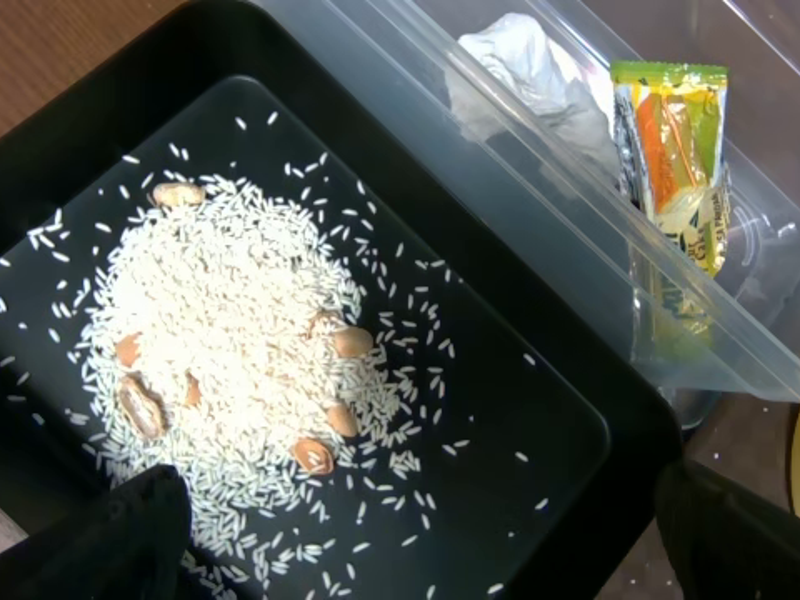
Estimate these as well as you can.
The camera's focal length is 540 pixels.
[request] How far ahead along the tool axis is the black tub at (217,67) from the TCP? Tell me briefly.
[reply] The black tub at (217,67): 18.8 cm.
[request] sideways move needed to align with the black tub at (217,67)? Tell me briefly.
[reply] About 8.9 cm left, I think.
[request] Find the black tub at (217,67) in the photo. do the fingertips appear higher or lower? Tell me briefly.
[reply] The fingertips are lower in the photo.
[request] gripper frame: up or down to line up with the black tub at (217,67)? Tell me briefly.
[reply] Go up.
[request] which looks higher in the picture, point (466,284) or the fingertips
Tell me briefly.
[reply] Point (466,284) is higher in the picture.
